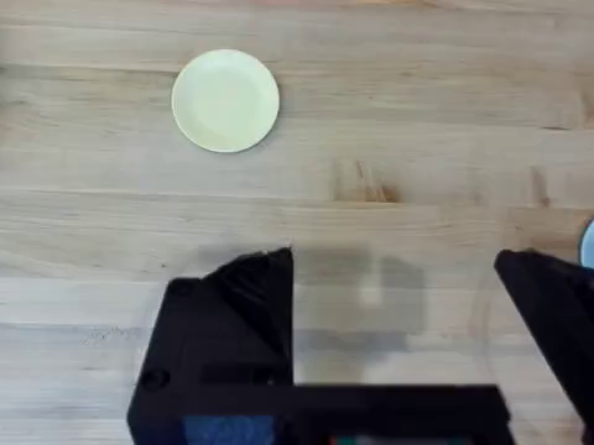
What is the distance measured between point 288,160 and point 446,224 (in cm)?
18.3

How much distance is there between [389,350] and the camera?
1.538 ft

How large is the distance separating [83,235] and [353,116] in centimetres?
31.5

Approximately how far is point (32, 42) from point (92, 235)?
0.224 meters

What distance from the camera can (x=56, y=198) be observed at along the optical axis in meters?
0.473

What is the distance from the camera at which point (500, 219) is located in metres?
0.491

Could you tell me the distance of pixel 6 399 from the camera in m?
0.446

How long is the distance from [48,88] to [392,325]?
447 millimetres

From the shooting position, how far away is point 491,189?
494 mm

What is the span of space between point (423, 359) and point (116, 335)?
0.318 m

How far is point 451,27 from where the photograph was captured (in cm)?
51.5

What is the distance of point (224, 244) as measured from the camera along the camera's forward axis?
0.475 m

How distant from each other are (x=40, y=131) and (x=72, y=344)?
0.227 metres

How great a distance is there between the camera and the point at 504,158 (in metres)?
0.499

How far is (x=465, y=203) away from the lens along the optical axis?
19.33 inches

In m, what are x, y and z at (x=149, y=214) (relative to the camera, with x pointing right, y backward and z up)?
(-0.156, -0.475, 0.008)

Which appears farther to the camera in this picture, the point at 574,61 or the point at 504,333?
the point at 574,61

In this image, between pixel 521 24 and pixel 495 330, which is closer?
pixel 495 330

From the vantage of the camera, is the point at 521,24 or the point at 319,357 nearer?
the point at 319,357

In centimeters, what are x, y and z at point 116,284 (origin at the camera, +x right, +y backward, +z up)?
(-18.6, -46.5, -6.5)

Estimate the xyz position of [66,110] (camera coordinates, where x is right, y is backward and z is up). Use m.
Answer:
(-0.248, -0.484, 0.120)
